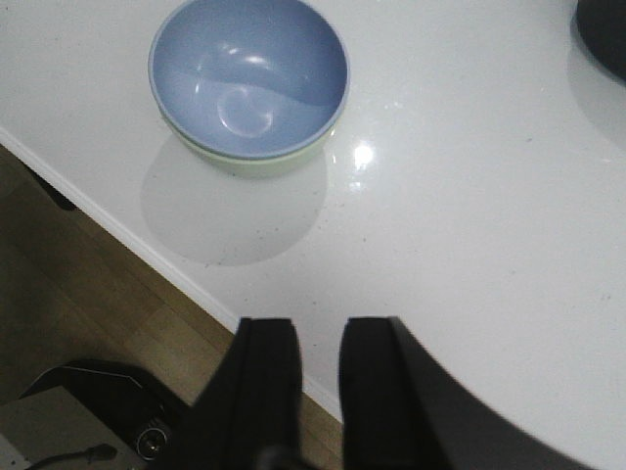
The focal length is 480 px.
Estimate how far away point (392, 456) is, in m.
0.076
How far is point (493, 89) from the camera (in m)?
0.420
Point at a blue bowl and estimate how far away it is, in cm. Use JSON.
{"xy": [248, 73], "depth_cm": 38.6}
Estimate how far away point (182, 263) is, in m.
0.343
